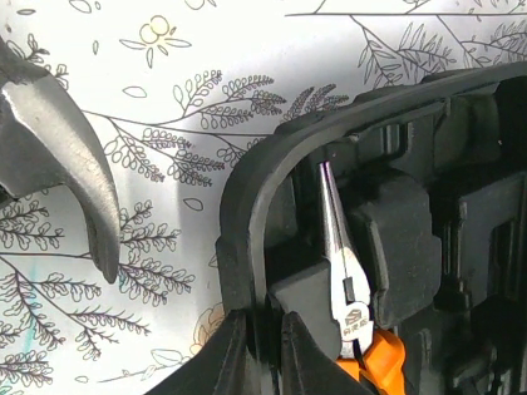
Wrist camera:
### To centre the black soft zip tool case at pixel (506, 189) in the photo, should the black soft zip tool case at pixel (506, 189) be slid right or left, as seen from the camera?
Left.

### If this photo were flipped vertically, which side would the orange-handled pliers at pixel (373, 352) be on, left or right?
Right.

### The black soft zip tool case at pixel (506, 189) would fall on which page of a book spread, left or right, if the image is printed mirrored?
Left.

